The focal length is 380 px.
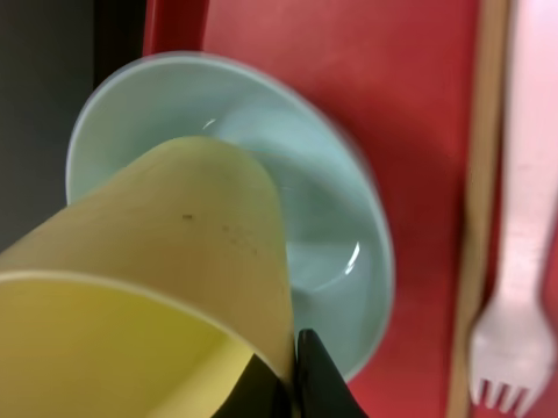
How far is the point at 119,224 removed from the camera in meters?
0.078

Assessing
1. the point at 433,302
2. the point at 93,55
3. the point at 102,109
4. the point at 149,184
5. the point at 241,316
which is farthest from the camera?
the point at 93,55

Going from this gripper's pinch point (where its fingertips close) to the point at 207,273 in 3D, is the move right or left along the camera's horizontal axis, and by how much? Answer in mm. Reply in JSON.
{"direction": "left", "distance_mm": 17}

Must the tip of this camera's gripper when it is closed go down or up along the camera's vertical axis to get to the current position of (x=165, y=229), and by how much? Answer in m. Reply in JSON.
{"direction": "up", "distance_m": 0.030}

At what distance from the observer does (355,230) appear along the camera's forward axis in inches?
5.50

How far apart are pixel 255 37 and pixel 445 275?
0.112m

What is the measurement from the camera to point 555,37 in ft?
0.310

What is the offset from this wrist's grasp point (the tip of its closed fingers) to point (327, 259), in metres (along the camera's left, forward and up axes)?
(-0.016, 0.054, 0.015)

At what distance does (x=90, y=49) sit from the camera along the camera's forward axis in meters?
0.171

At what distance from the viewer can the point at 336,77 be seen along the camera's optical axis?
5.07 inches

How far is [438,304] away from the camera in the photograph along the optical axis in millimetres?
142

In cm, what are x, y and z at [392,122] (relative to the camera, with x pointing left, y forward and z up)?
(-3.8, 12.6, 2.9)

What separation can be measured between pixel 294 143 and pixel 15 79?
4.51 inches

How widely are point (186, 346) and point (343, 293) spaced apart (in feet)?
0.205

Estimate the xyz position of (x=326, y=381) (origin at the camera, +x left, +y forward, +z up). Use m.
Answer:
(-0.008, 0.065, -0.030)

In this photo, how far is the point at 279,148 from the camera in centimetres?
14.0

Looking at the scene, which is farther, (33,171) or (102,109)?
(33,171)

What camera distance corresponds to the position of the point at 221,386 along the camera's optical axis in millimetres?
107

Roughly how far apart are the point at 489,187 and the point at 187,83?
0.104m

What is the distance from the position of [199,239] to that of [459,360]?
0.118 metres

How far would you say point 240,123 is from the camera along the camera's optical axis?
5.54 inches

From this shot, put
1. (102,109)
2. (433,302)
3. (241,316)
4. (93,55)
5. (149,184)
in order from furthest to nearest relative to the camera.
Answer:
(93,55) > (433,302) > (102,109) > (149,184) > (241,316)

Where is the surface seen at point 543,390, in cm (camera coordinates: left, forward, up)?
(-9.9, 13.6, -6.8)

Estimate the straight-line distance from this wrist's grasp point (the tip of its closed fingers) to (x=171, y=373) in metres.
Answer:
0.042

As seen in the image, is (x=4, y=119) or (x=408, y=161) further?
(x=4, y=119)

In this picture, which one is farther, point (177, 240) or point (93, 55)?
point (93, 55)
